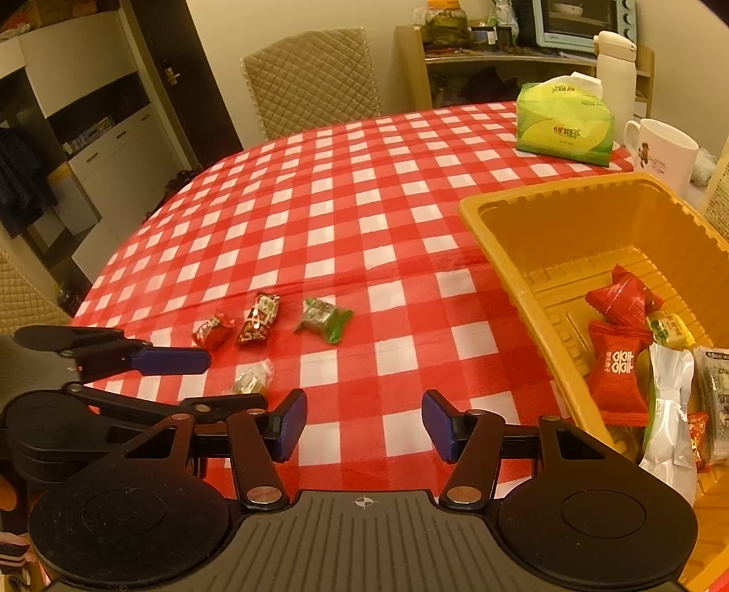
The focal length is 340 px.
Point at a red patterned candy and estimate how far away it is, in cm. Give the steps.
Location: (259, 318)
Opposite edges: (250, 342), (270, 294)
Apparent size = √((270 − 250)² + (342 − 294)²) = 52 px
True size ≈ 4.2 cm
Distance = focal length × true size / apparent size = 340 × 4.2 / 52 = 27.5 cm
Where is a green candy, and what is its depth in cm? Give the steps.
Location: (324, 318)
Opposite edges: (302, 312), (343, 328)
Apparent size = √((343 − 302)² + (328 − 312)²) = 44 px
True size ≈ 3.4 cm
Distance = focal length × true size / apparent size = 340 × 3.4 / 44 = 26.3 cm
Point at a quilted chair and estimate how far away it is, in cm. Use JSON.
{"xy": [310, 77], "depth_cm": 93.8}
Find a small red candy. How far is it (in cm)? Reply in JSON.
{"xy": [212, 330], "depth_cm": 26.5}
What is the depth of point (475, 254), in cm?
27.2
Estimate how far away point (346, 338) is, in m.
0.251
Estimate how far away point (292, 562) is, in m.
0.040
